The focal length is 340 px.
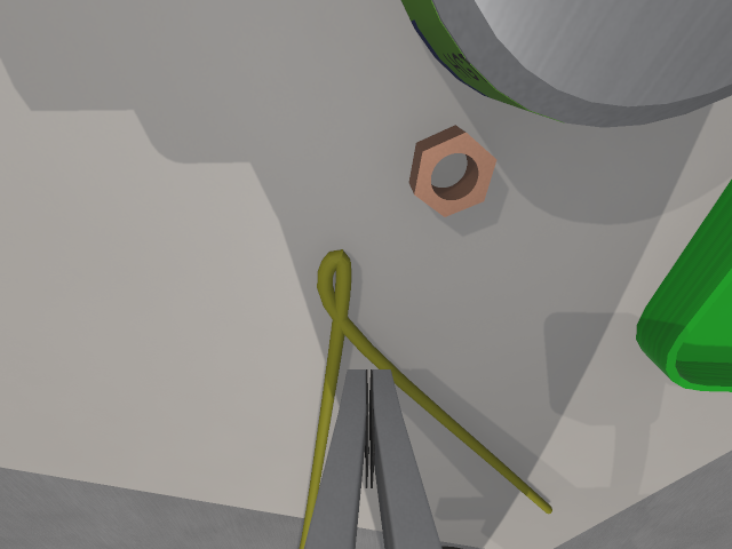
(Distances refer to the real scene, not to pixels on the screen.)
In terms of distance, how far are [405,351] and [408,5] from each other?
0.109 m

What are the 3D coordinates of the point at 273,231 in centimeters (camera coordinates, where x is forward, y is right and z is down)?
(10.6, -2.8, -1.3)

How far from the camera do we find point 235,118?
0.291 ft

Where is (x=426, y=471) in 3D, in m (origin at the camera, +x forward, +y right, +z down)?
(0.188, 0.033, 0.107)

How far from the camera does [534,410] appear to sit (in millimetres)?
162

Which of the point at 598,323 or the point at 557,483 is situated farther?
the point at 557,483

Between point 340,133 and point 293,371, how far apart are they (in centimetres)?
9.4

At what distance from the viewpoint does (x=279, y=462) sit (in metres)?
0.177

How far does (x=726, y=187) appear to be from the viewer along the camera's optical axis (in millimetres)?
105

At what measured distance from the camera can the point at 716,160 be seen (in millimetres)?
100

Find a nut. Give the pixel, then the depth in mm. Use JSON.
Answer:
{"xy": [466, 185], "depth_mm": 95}

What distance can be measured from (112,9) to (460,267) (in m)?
0.111

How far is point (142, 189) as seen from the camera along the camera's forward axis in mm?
98

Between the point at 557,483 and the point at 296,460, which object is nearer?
the point at 296,460

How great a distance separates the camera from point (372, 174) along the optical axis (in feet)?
0.322

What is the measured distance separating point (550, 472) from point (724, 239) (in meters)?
0.152

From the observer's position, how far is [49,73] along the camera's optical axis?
0.082m

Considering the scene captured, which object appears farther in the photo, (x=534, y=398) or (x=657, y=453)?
(x=657, y=453)
